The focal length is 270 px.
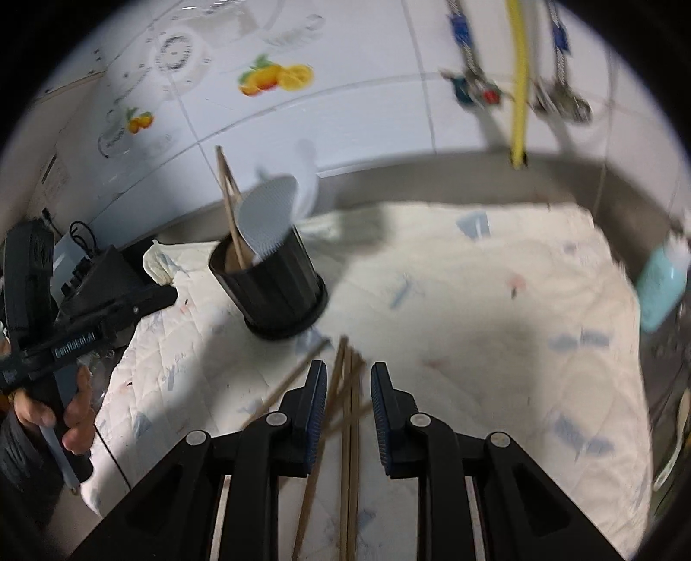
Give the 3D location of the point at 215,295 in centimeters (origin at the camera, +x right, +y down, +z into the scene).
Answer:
(-21.5, -0.4, 39.6)

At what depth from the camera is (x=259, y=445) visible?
0.065 m

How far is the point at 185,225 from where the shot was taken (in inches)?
15.66

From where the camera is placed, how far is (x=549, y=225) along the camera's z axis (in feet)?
0.943

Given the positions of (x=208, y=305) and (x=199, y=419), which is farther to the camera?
(x=208, y=305)

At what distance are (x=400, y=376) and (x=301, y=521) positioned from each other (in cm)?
16.5

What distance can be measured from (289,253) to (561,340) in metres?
0.296

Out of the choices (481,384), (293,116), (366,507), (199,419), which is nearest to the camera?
(366,507)

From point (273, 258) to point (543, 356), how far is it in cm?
28.2

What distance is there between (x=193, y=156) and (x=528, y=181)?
510 mm

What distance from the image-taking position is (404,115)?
27.6cm

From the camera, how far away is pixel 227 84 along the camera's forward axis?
242 millimetres

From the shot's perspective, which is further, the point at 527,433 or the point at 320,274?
the point at 320,274

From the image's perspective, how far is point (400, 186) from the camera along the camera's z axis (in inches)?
12.98

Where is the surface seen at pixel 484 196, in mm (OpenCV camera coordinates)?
(197, -145, 323)

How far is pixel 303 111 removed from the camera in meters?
0.281

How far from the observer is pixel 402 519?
15.1 centimetres
